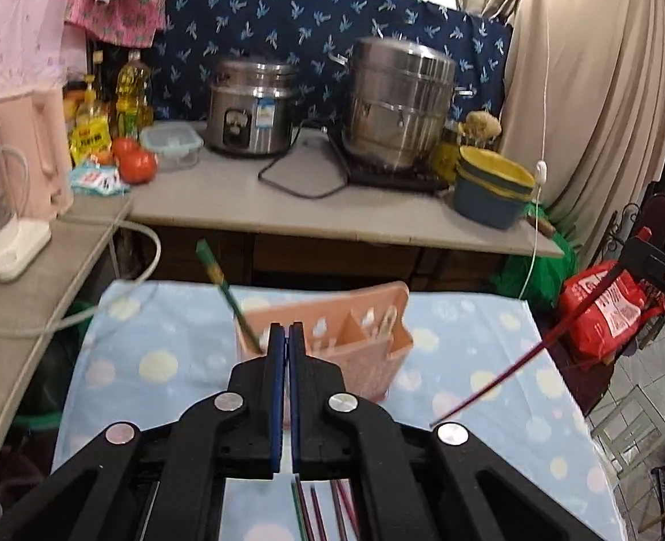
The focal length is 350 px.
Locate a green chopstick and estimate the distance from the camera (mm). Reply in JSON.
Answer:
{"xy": [224, 287], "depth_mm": 283}

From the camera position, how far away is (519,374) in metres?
0.488

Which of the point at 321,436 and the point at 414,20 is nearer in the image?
the point at 321,436

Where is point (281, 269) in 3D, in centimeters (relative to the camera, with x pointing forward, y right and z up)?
(83.9, -12.1, 0.2)

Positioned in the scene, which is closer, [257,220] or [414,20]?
[257,220]

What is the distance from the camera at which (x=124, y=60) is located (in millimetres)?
837

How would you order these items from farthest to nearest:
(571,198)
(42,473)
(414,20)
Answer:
1. (571,198)
2. (414,20)
3. (42,473)

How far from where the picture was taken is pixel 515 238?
817 millimetres

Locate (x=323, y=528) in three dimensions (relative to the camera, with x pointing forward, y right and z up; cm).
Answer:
(28.6, 0.0, -26.0)

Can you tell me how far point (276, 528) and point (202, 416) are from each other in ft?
1.001

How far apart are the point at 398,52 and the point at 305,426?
2.625 feet

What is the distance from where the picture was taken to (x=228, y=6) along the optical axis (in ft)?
2.674

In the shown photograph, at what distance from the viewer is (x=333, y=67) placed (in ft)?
3.297

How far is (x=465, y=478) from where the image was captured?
5.6cm

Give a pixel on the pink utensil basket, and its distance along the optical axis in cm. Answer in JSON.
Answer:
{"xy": [367, 328], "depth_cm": 40.4}

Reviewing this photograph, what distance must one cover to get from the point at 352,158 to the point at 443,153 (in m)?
0.313

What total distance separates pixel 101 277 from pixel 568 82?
149.9 centimetres

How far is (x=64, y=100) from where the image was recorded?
596 millimetres

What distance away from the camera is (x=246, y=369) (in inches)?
3.81
